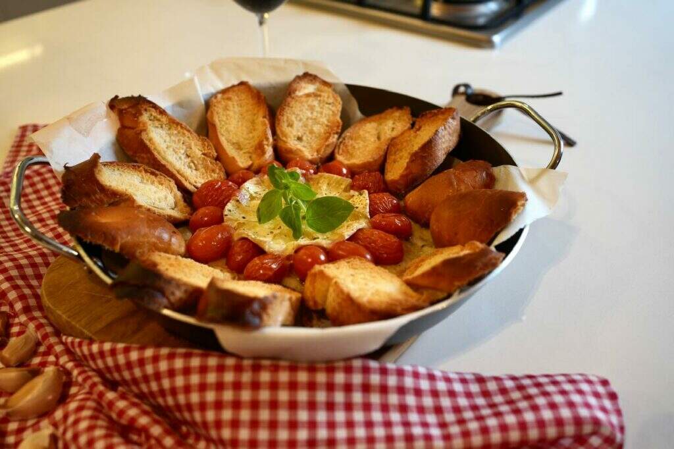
Prompt: wondering how long the roasted cherry tomato at <380, 245> is
Response: Probably 0.036 metres.

Prompt: What gripper opening do I need for the roasted cherry tomato at <380, 245>?
Response: Something like 0.021 metres.

Prompt: Depth reading at the bread crust at <147, 153>?
Response: Its depth is about 0.594 metres.

Prompt: How long is the bread crust at <147, 153> in reality?
Response: Around 0.102 metres long.

